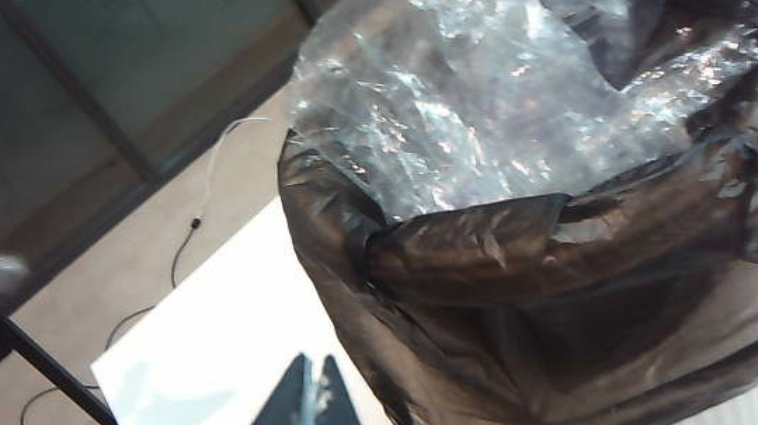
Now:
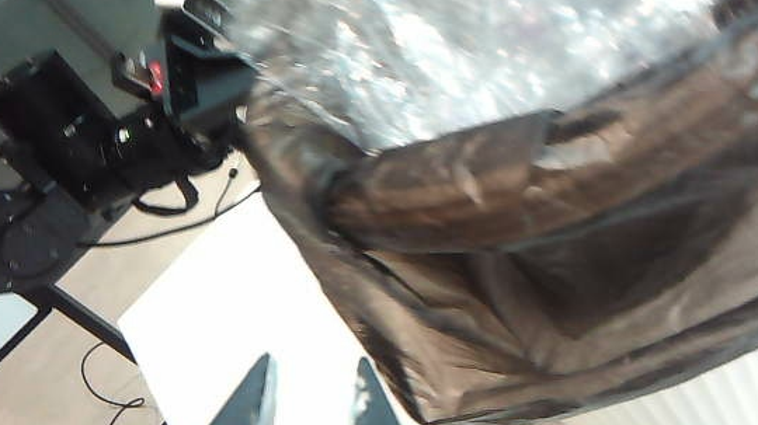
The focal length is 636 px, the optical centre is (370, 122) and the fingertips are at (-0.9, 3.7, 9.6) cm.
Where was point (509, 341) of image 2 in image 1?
[511, 391]
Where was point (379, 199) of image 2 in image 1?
[416, 258]
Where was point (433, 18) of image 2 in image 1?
[456, 107]
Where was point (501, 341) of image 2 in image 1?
[505, 391]
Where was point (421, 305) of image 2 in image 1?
[440, 353]
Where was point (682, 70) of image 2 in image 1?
[668, 172]
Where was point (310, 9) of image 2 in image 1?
[351, 89]
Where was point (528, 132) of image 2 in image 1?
[545, 211]
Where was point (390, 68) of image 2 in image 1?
[416, 144]
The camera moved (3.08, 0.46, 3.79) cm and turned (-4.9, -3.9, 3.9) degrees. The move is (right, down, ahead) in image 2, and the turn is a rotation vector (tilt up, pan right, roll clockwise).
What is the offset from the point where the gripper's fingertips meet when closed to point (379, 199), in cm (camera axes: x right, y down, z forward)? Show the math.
In image 1: (416, 258)
Lens distortion: small
Corrected for the turn = (416, 258) rotated by (4.9, 3.9, -3.9) degrees = (466, 198)
Disparity in x = 466 - 379 = 87 px
Pixels from centre = 466 - 370 = 96 px
Depth = (focal length · move right - pixels from centre · move ahead) / disparity = (636 · 3.08 - 96 · 3.79) / 87 = (1958.88 - 363.84) / 87 = 1595.04 / 87 = 18.3 cm
Right of the camera = (x - centre x) · depth / focal length = (379 - 370) · 18.3 / 636 = 0.3 cm
Down from the camera = (y - centre y) · depth / focal length = (199 - 122) · 18.3 / 636 = 2.2 cm
Offset = (right, down, depth) - fingertips = (0.3, 2.2, 18.3) - (-0.9, 3.7, 9.6) = (1.2, -1.5, 8.7) cm
Between the fingers? no
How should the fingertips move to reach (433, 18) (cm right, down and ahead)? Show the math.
In image 1: (456, 107)
Lens distortion: small
Corrected for the turn = (456, 107) rotated by (4.9, 3.9, -3.9) degrees = (498, 44)
Disparity in x = 498 - 433 = 65 px
Pixels from centre = 498 - 370 = 128 px
Depth = (focal length · move right - pixels from centre · move ahead) / disparity = (636 · 3.08 - 128 · 3.79) / 65 = (1958.88 - 485.12) / 65 = 1473.76 / 65 = 22.7 cm
Right of the camera = (x - centre x) · depth / focal length = (433 - 370) · 22.7 / 636 = 2.2 cm
Down from the camera = (y - centre y) · depth / focal length = (18 - 122) · 22.7 / 636 = -3.7 cm
Offset = (right, down, depth) - fingertips = (2.2, -3.7, 22.7) - (-0.9, 3.7, 9.6) = (3.1, -7.4, 13.1) cm
Between the fingers? no
